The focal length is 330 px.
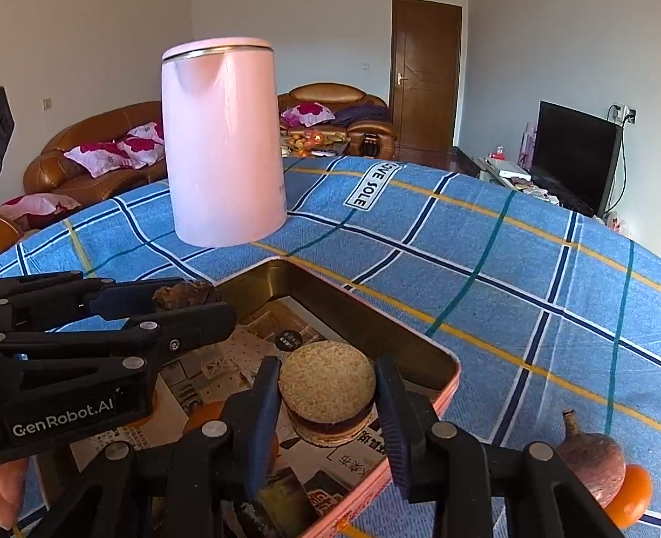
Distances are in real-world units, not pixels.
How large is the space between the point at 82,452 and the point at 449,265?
0.325m

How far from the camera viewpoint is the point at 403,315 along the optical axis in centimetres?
24.5

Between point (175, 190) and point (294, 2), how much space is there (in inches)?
166.19

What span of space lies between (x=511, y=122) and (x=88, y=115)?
368.9cm

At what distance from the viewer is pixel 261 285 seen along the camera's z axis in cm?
23.4

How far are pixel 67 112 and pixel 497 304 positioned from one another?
10.277ft

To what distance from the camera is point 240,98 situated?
10.74 inches

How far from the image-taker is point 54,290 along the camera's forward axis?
118 millimetres

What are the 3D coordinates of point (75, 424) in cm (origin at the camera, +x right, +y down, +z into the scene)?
(-6.8, 4.1, 6.1)

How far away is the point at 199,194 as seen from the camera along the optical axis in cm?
31.2

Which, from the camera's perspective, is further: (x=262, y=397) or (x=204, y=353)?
(x=204, y=353)

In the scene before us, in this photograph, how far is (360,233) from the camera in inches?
13.71

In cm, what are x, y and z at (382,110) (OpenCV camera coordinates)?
(54.6, -166.5, 318.0)

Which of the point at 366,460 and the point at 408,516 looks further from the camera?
the point at 366,460

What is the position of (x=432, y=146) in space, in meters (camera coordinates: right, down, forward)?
(1.352, -1.634, 4.054)

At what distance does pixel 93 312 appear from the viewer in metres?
0.134

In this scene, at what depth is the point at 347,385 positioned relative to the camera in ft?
0.348

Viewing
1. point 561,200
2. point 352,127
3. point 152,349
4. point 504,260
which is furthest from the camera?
point 352,127

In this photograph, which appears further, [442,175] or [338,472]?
[442,175]

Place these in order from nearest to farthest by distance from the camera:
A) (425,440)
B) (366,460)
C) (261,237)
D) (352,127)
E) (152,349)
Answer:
(425,440) → (152,349) → (366,460) → (261,237) → (352,127)

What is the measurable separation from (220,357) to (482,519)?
0.634 ft

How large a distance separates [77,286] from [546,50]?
2.648 m

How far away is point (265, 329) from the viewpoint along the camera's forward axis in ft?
0.750
